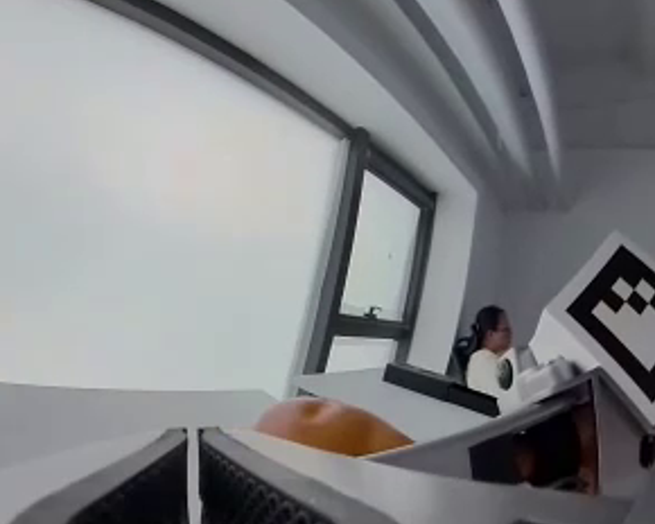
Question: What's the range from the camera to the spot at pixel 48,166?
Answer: about 64.0 centimeters

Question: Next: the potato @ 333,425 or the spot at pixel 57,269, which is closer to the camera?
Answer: the potato @ 333,425

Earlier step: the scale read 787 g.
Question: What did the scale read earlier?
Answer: The scale read 787 g.

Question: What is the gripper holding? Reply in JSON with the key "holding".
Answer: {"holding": null}

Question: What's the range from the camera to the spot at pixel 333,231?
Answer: about 151.5 centimeters

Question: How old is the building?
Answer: Can't tell from the photo.

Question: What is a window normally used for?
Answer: A window lets in light and fresh air and lets people see outside.

